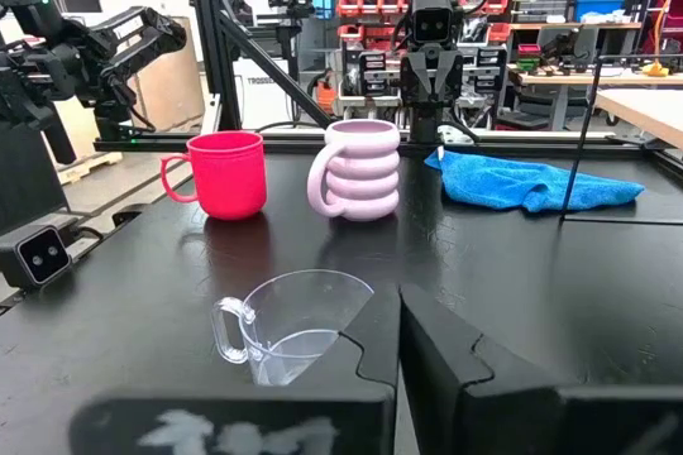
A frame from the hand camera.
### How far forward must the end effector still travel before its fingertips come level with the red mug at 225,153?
35.2 cm

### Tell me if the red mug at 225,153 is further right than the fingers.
no

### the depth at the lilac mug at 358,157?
44.8 cm

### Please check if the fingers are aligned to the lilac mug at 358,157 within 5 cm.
yes

